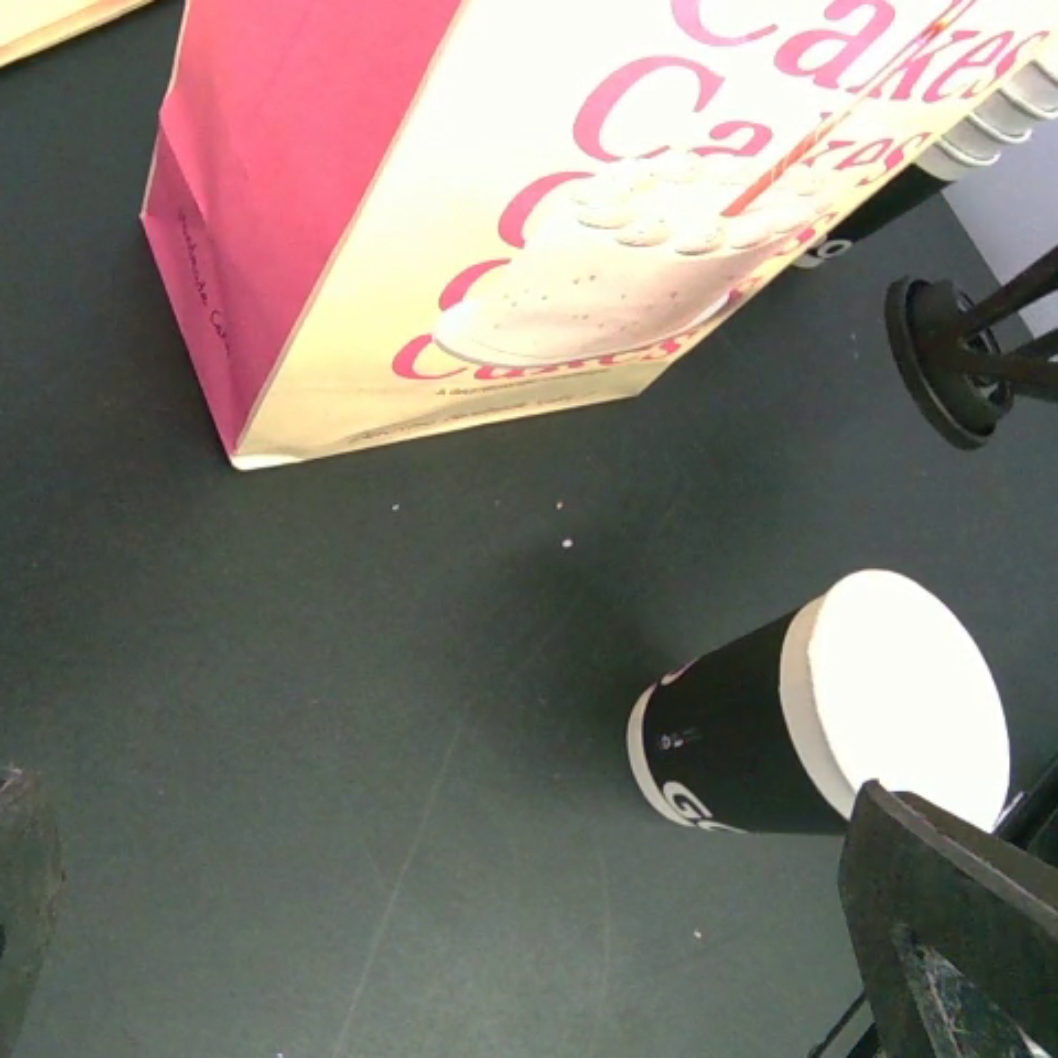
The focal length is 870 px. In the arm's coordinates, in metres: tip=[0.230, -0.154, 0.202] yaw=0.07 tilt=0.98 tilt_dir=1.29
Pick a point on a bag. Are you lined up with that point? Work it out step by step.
Bag: pixel (433, 214)
Spot straight below the gripper: (156, 901)
Gap right in the picture ~ 0.021 m
Gap up in the picture ~ 0.151 m
Picture right, in the arm's axes = (cos(yaw), sin(yaw)) = (cos(0.07), sin(0.07)) = (0.998, 0.070)
Picture up, in the arm's axes = (-sin(yaw), cos(yaw)) = (-0.070, 0.998)
Move = gap right * picture right + gap up * picture up = 0.021 * (0.998, 0.070) + 0.151 * (-0.070, 0.998) = (0.010, 0.152) m
New position = tip + move = (0.230, -0.154) + (0.010, 0.152) = (0.240, -0.002) m
Length of the move = sqrt(0.010**2 + 0.152**2) = 0.152 m
Lined up (within 0.02 m)? 0.152 >= 0.02, so no
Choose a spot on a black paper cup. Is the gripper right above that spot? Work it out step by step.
Black paper cup: pixel (869, 684)
Spot straight below the gripper: (156, 901)
Gap right in the picture ~ 0.186 m
Gap up in the picture ~ 0.062 m
Picture right, in the arm's axes = (cos(yaw), sin(yaw)) = (cos(0.07), sin(0.07)) = (0.998, 0.070)
Picture up, in the arm's axes = (-sin(yaw), cos(yaw)) = (-0.070, 0.998)
Move = gap right * picture right + gap up * picture up = 0.186 * (0.998, 0.070) + 0.062 * (-0.070, 0.998) = (0.181, 0.075) m
New position = tip + move = (0.230, -0.154) + (0.181, 0.075) = (0.411, -0.079) m
Length of the move = sqrt(0.181**2 + 0.075**2) = 0.196 m
Lined up (within 0.02 m)? 0.196 >= 0.02, so no
